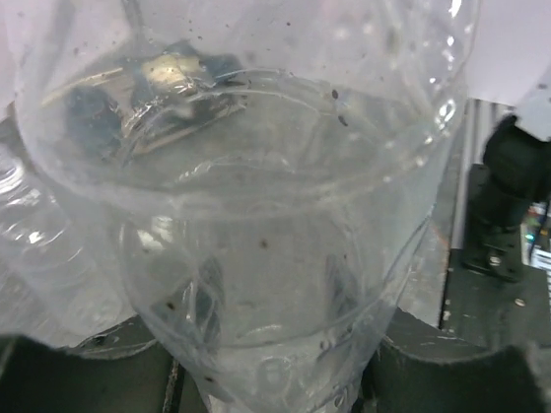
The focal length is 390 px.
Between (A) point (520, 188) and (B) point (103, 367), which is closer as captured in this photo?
(B) point (103, 367)

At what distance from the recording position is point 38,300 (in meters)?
0.41

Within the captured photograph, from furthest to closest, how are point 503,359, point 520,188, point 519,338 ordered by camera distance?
1. point 520,188
2. point 519,338
3. point 503,359

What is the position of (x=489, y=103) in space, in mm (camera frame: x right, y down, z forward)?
(397, -192, 713)

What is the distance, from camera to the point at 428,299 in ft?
1.40

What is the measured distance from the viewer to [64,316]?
0.40 m

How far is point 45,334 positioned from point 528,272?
53.8 centimetres

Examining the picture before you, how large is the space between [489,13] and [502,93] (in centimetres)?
14.7

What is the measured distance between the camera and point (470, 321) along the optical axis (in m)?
0.41

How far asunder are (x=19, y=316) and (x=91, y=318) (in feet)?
0.24

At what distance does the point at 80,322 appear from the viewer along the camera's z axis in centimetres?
39.3

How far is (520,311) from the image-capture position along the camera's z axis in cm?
41.4

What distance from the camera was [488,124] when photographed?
0.67m

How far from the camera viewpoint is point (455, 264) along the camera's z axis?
0.46 m

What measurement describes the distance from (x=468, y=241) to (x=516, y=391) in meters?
0.49

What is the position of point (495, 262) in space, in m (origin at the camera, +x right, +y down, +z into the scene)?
(0.262, 0.067, 0.452)

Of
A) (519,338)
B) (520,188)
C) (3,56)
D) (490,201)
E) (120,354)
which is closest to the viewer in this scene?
(120,354)

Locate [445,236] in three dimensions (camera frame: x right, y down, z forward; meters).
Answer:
(0.217, 0.038, 0.490)

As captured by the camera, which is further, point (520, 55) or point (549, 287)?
point (520, 55)

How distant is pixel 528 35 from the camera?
2.030ft

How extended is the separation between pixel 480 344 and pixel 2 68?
795mm

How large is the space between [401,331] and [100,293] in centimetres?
40.7

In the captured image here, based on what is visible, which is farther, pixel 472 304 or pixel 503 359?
pixel 472 304
